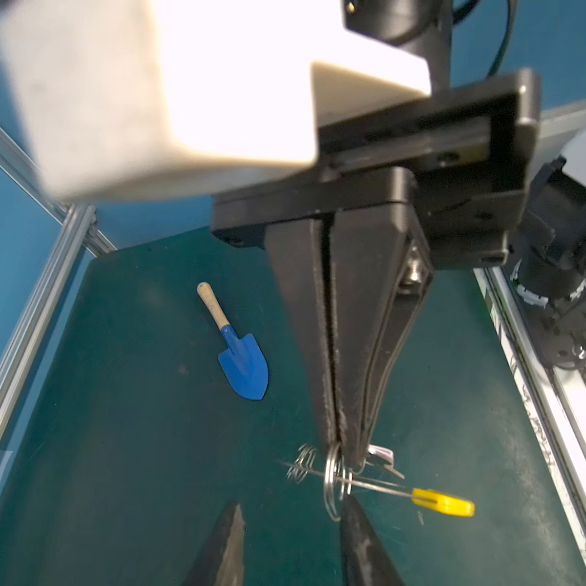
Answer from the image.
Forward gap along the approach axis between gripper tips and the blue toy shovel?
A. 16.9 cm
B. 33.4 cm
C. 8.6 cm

B

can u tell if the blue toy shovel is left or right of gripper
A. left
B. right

A

